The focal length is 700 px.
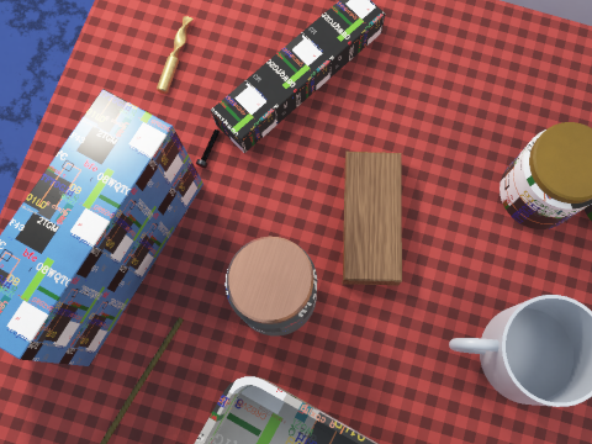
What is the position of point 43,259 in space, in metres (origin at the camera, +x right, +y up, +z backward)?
(-0.181, -0.027, -0.517)

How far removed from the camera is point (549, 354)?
2.107 feet

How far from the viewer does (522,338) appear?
2.121 feet

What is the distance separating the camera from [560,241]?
671 millimetres

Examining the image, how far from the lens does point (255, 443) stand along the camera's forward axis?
633 millimetres

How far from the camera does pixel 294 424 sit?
63.5 cm

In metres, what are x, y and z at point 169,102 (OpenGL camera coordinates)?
(-0.128, 0.121, -0.713)

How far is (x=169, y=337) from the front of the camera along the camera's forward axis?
0.654 m

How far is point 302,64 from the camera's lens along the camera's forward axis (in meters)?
0.676

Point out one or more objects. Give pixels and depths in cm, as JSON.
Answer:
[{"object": "block", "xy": [373, 218], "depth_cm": 65.2}]

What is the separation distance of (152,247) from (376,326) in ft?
0.723

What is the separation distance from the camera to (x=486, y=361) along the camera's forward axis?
0.625 metres
